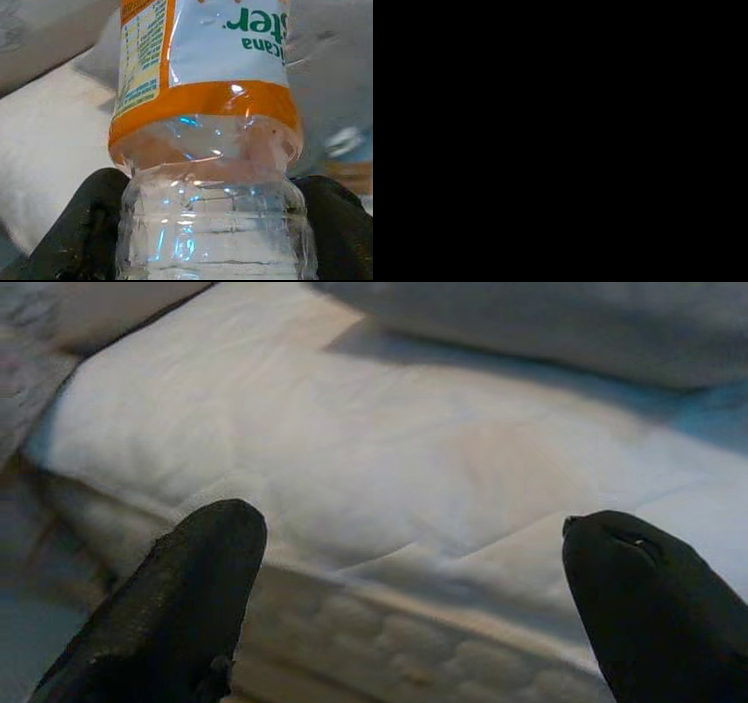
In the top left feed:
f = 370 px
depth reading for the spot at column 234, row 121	3 in
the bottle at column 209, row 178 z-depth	3 in
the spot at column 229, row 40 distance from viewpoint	3 in
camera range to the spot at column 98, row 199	3 in
